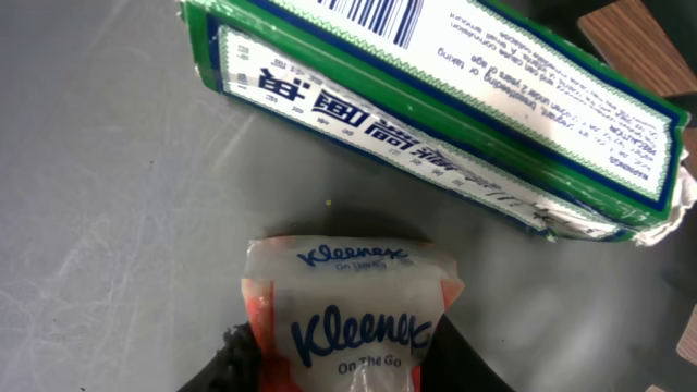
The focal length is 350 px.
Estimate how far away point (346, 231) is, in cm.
9.4
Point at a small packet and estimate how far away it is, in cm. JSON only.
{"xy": [350, 297], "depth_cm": 6.8}
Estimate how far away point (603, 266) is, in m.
0.096
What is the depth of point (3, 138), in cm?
7.5
